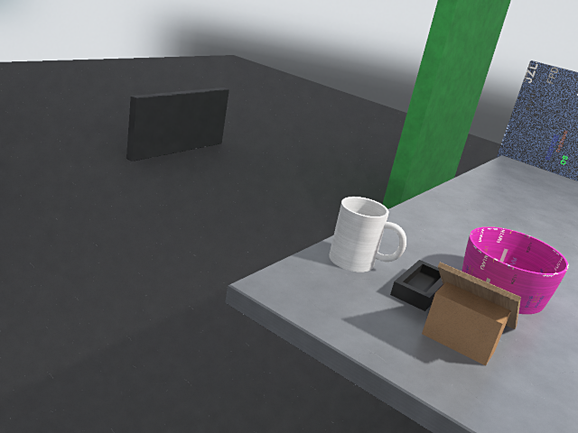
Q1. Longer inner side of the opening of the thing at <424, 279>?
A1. 8 centimetres

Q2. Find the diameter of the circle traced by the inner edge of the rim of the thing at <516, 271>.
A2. 13 centimetres

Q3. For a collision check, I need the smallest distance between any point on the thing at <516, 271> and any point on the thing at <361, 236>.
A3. 9 centimetres

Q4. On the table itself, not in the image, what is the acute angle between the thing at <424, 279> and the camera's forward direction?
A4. 29 deg

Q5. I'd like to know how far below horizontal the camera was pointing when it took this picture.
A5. 24 deg

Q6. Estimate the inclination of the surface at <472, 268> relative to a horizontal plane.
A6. 83 deg

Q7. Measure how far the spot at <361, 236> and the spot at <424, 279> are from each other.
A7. 11 centimetres

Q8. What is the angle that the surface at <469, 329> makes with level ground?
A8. 90 deg

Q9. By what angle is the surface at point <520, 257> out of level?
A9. 83 deg

